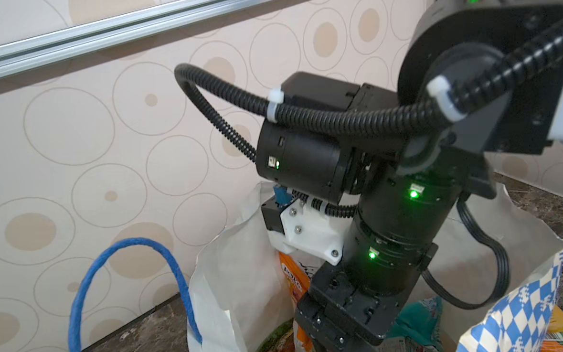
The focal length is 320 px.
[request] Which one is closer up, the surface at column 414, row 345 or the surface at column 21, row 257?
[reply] The surface at column 414, row 345
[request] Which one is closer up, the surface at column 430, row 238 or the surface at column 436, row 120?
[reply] The surface at column 436, row 120
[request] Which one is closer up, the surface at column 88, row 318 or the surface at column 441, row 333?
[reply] The surface at column 441, row 333
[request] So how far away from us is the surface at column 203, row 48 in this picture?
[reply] 52.7 centimeters
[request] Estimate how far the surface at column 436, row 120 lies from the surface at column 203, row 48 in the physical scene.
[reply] 47.0 centimeters
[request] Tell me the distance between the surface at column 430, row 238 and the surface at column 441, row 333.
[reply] 23.9 centimeters
